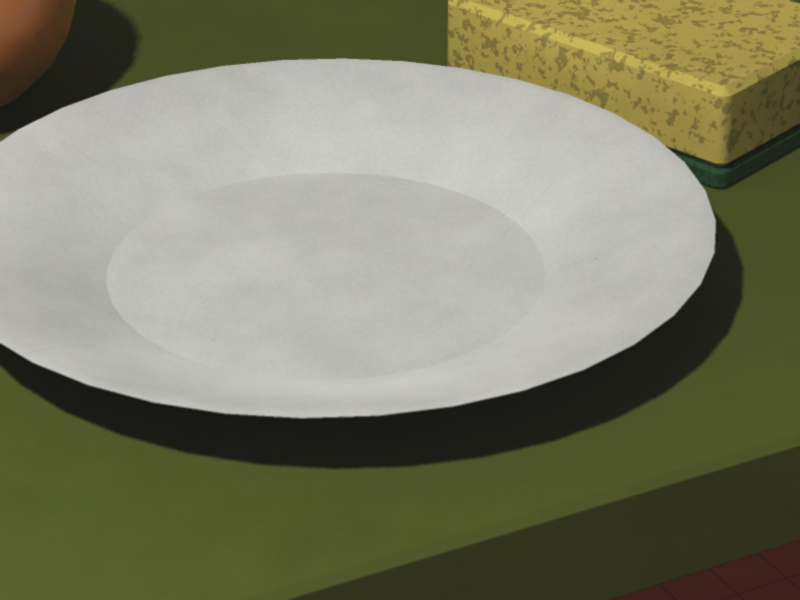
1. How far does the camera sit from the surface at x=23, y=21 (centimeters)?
76 centimeters.
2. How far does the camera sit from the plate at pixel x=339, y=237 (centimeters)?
72 centimeters.
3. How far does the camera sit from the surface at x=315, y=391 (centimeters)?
64 centimeters.
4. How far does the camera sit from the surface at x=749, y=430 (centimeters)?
64 centimeters.
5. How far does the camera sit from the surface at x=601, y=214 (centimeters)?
72 centimeters.
